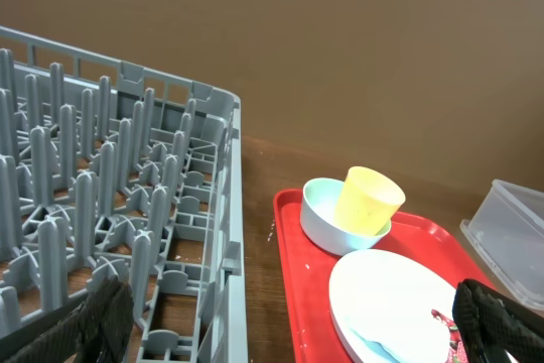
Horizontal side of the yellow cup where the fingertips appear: left
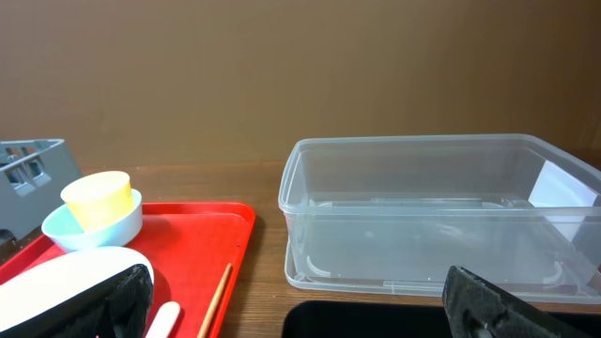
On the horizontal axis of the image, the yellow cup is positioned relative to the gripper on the left.
